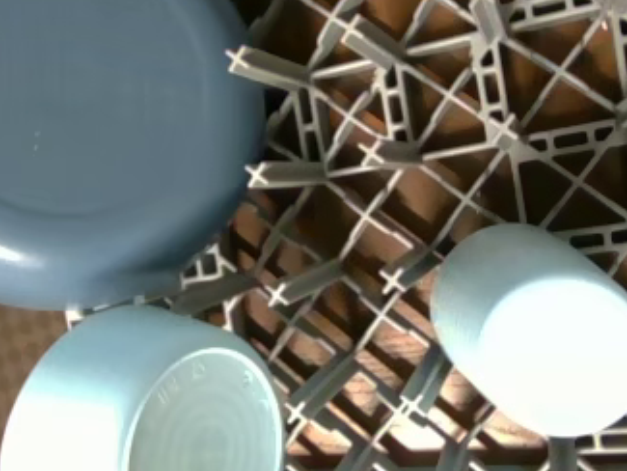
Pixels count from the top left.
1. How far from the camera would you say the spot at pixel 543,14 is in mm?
About 304mm.
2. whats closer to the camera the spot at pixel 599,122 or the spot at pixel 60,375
The spot at pixel 60,375.
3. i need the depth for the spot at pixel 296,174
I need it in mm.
About 304mm.
